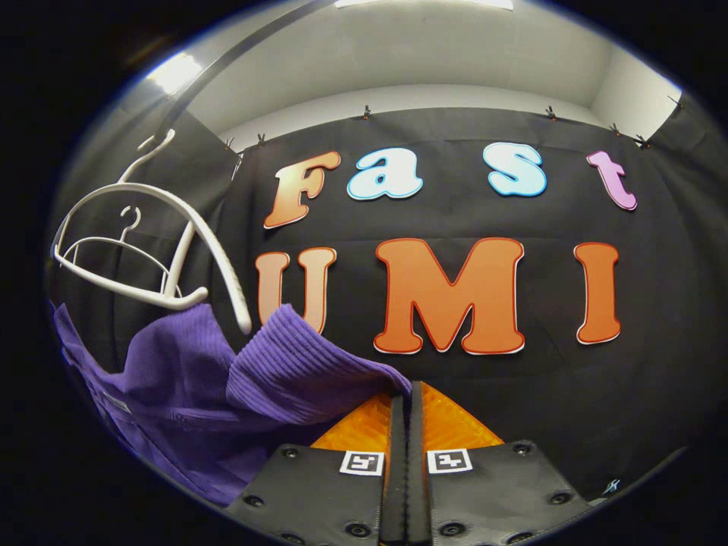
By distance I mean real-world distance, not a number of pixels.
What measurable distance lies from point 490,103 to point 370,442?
2074 millimetres

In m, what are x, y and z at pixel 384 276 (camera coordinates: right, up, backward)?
(0.053, -0.010, -0.640)

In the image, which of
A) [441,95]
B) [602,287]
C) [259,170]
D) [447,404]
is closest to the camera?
[447,404]

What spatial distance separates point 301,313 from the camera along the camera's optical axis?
0.710 m

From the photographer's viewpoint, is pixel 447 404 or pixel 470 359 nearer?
pixel 447 404

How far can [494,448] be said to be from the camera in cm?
5.5

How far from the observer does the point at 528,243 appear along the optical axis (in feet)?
1.698

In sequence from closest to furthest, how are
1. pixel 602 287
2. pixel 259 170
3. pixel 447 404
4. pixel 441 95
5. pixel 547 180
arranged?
1. pixel 447 404
2. pixel 602 287
3. pixel 547 180
4. pixel 259 170
5. pixel 441 95

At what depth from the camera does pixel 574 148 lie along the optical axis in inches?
20.37

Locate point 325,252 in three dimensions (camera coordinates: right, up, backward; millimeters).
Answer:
(-117, 71, -728)

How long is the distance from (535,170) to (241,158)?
1.425 metres

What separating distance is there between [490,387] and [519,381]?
7.6 centimetres

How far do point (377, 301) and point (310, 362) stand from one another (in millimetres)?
517

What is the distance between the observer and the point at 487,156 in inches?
24.65

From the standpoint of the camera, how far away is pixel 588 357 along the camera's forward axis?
0.377 meters

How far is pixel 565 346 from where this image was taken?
415 mm

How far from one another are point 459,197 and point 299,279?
554 mm

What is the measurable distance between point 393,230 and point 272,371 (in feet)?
1.962

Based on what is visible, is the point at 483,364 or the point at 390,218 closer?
the point at 483,364

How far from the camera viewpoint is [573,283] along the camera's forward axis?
44.4cm

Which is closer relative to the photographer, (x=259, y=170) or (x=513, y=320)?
(x=513, y=320)

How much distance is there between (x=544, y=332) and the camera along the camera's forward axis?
1.470 feet

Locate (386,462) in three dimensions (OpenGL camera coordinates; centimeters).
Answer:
(0.4, -7.8, -6.3)
